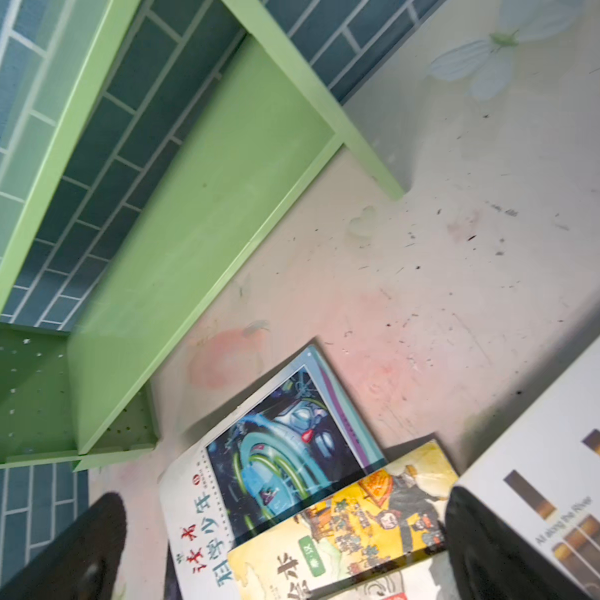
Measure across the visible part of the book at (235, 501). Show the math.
Actual size: about 25.8 cm
Opposite edges: (174, 558), (348, 399)
Apparent size = sqrt((348 - 174)^2 + (558 - 399)^2) = 236 px
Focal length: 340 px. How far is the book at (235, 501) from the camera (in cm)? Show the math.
Distance from the camera = focal length * actual size / apparent size = 340 * 25.8 / 236 = 37.2 cm
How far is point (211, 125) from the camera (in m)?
0.375
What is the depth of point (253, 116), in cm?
32.8
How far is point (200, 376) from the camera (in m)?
0.517
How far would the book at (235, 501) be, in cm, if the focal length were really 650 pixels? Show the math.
Distance from the camera = focal length * actual size / apparent size = 650 * 25.8 / 236 = 71.1 cm
